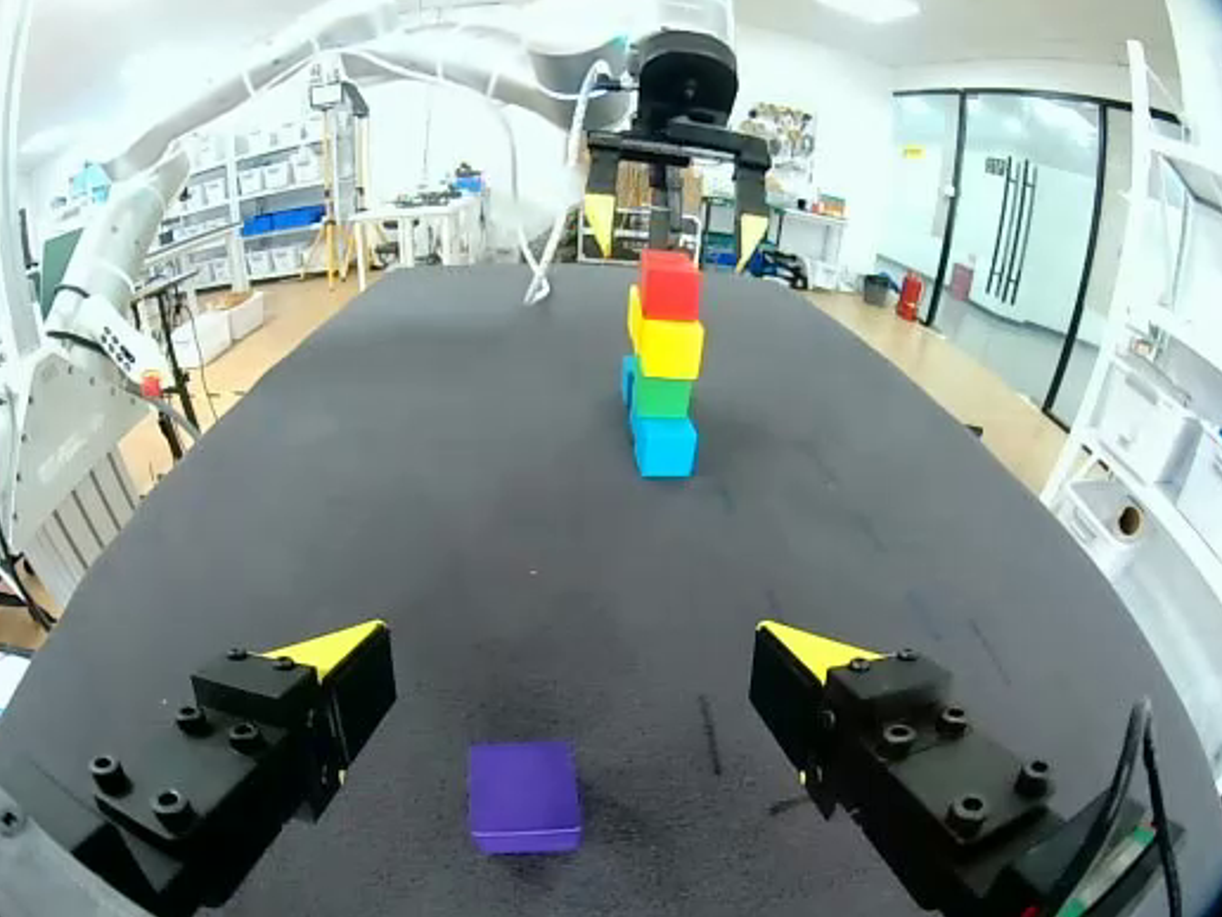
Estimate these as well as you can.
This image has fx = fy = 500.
Q1. How far should the jaws open to grab the blue cube at (661, 437) in inches?
A1. roughly 1.4 in

Q2. How far is the red cube at (673, 283) located from the small purple cube at (524, 802) in inches?
A2. That's roughly 9.9 in.

Q3. how far away is the blue cube at (661, 437) from the camera in this shot
Give it in inches.
A3. Somewhere near 11.3 in.

Q4. Estimate the camera's range to the red cube at (673, 283). Give it in inches.
A4. About 10.4 in from the camera.

